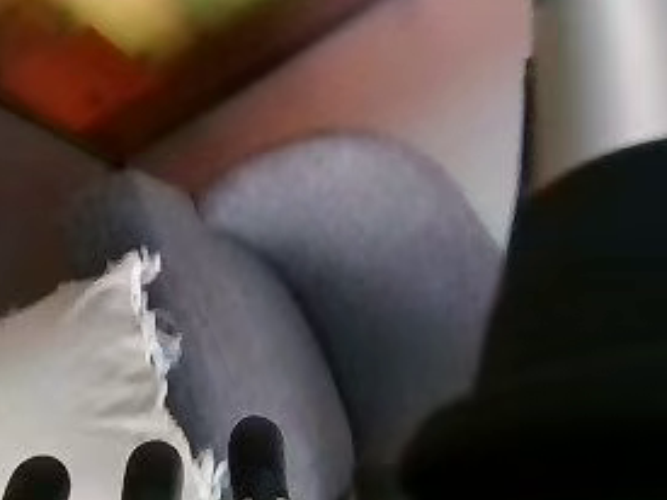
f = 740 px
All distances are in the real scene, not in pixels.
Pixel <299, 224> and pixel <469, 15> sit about 70 centimeters from each other.
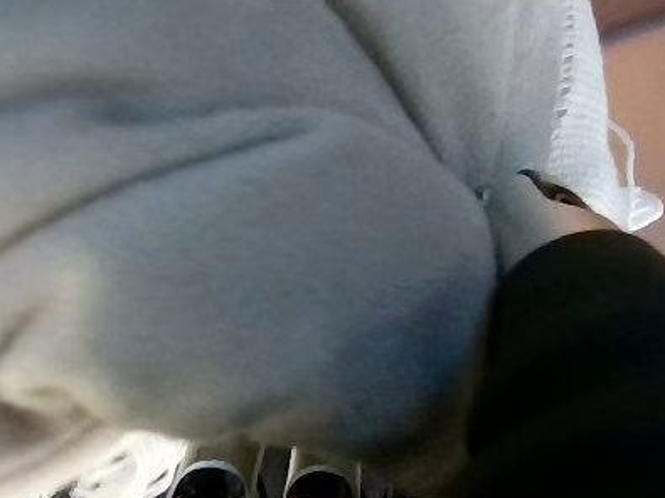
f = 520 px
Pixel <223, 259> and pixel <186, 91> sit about 2 centimeters from each other.
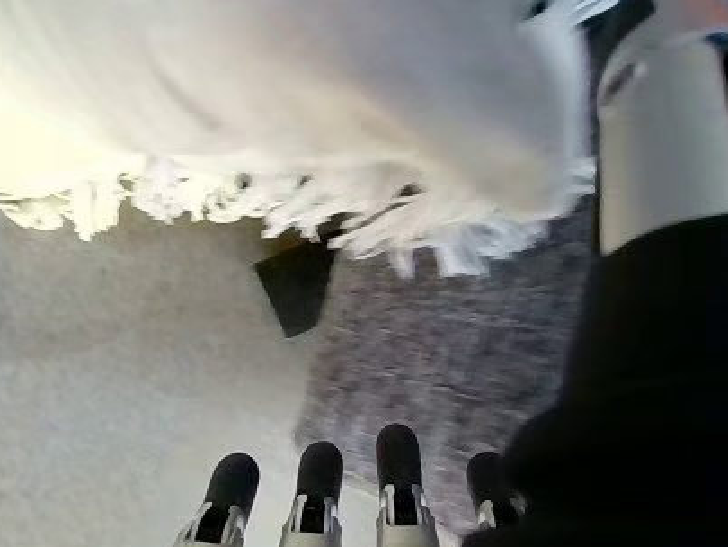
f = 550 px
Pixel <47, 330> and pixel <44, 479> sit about 11 centimeters from each other.
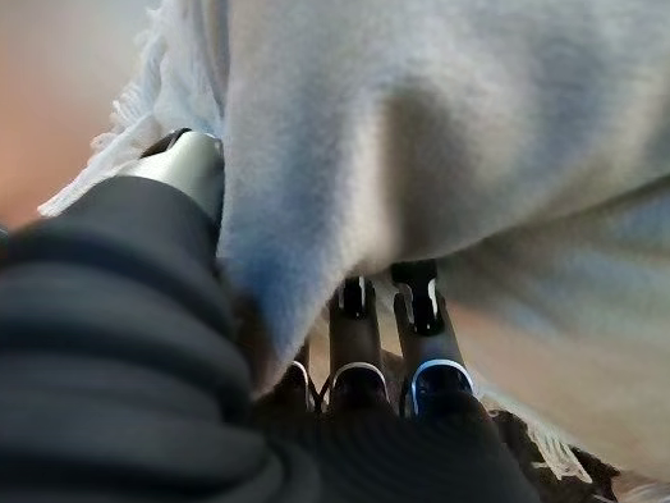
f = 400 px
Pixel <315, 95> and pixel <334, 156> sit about 1 centimeter from each other.
